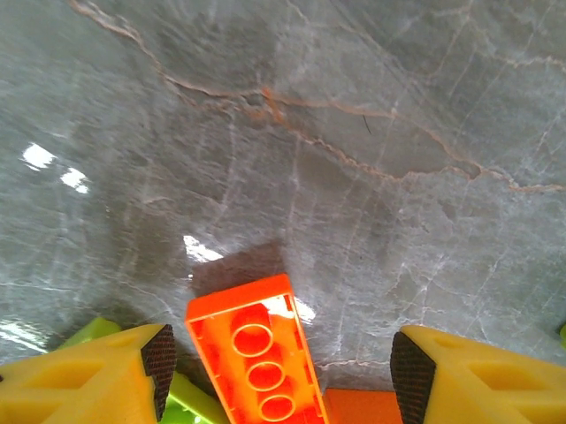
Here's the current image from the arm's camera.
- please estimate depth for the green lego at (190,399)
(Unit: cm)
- Roughly 11.2 centimeters
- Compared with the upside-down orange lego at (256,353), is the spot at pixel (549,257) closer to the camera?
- No
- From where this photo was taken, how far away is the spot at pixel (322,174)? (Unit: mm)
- Roughly 102 millimeters
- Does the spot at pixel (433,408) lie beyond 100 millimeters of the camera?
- No
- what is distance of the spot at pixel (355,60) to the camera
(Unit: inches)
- Roughly 3.6 inches
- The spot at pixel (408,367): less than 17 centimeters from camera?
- Yes
